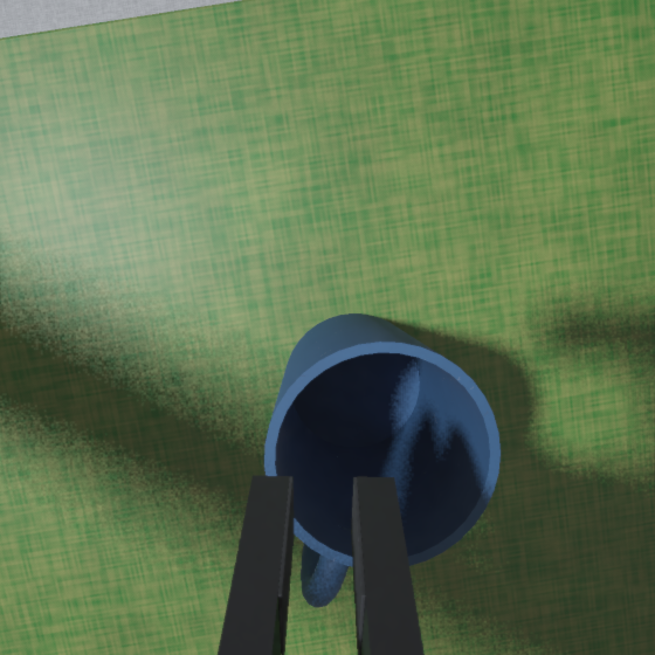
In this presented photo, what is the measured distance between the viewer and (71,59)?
20.6 centimetres

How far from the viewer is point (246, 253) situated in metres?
0.218

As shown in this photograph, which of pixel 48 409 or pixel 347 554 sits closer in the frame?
pixel 347 554

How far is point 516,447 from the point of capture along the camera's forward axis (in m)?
0.232

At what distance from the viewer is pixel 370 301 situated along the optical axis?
0.222 metres

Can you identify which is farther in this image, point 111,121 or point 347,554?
point 111,121

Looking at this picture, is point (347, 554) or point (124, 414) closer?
point (347, 554)

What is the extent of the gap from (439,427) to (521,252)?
9.6cm

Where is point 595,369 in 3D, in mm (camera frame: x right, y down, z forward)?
(130, 20, 229)

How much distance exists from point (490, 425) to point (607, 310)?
13.3 centimetres

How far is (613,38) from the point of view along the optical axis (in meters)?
0.212

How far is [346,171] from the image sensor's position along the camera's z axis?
0.215 meters

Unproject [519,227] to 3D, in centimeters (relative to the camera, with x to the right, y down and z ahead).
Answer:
(9.0, -4.7, 22.0)

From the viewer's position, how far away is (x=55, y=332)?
219mm

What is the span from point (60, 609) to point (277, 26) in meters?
0.296

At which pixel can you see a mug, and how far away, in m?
(378,439), 0.225 m

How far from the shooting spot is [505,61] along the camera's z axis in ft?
0.694

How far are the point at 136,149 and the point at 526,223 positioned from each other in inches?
7.14
